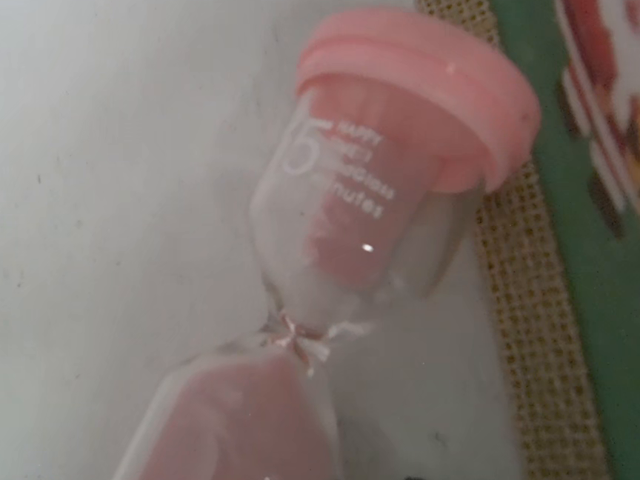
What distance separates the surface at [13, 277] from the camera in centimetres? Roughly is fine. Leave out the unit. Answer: 11
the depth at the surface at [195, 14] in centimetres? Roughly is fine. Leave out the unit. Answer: 13
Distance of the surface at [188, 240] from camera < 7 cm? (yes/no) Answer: No.
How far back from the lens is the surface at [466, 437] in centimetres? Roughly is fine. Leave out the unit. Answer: 11
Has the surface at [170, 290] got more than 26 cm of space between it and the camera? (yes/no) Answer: No.
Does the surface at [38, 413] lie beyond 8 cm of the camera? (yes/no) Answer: Yes.
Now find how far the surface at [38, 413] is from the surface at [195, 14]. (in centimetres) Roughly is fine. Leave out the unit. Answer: 10
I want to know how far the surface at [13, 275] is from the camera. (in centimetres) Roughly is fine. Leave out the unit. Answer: 11
